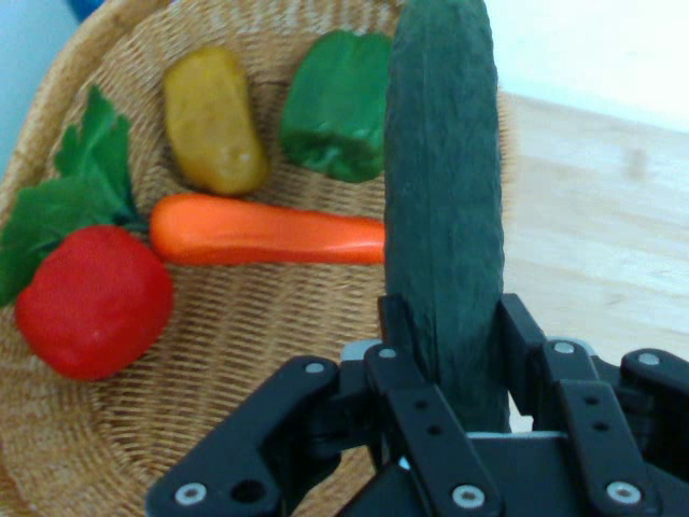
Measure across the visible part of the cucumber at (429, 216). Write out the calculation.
Physical span ≈ 3.1 cm
Edges: (384, 218), (500, 214)
Apparent span = √((500 − 384)² + (218 − 214)²) = 116 px
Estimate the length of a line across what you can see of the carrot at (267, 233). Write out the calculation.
Physical span ≈ 3.5 cm
Edges: (267, 206), (267, 263)
Apparent span = 263 − 206 = 57 px
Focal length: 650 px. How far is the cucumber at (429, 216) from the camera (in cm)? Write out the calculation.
Depth = focal length × physical span / apparent span = 650 × 3.1 / 116 = 17.4 cm
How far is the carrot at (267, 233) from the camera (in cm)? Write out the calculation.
Depth = focal length × physical span / apparent span = 650 × 3.5 / 57 = 39.9 cm
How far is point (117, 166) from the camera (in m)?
0.402
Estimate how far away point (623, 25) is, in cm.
48.2
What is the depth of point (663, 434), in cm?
13.1
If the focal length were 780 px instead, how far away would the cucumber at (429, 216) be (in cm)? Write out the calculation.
Depth = focal length × physical span / apparent span = 780 × 3.1 / 116 = 20.8 cm
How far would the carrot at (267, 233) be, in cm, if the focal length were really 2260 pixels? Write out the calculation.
Depth = focal length × physical span / apparent span = 2260 × 3.5 / 57 = 138.8 cm
